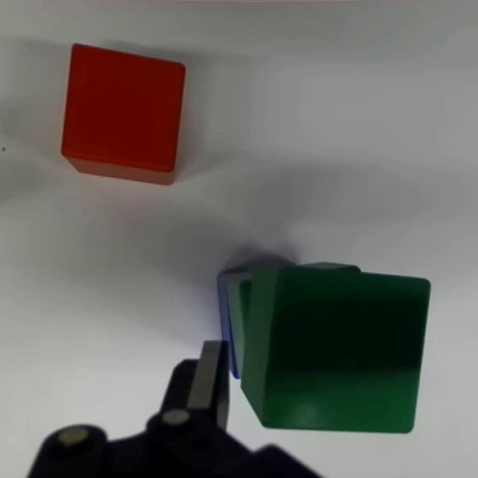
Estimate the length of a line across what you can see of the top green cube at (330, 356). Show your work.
Physical size ~ 4.9 cm
Endpoints: (323, 429), (340, 270)
Size in pixels = sqrt((340 - 323)**2 + (429 - 270)**2) = 160 px
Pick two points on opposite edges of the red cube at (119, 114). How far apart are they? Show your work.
Physical size ~ 5.1 cm
Endpoints: (64, 107), (182, 123)
Size in pixels = sqrt((182 - 64)**2 + (123 - 107)**2) = 119 px
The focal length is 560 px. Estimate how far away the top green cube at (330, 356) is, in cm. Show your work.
Distance from the camera = focal length * physical size / size in pixels = 560 * 4.9 / 160 = 17.1 cm
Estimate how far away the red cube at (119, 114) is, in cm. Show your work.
Distance from the camera = focal length * physical size / size in pixels = 560 * 5.1 / 119 = 24.0 cm
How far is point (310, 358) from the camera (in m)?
0.169
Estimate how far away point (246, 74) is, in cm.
30.7
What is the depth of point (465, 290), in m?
0.341
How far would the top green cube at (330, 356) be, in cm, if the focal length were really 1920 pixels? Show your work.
Distance from the camera = focal length * physical size / size in pixels = 1920 * 4.9 / 160 = 58.8 cm
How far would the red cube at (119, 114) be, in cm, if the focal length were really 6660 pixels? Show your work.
Distance from the camera = focal length * physical size / size in pixels = 6660 * 5.1 / 119 = 285.4 cm
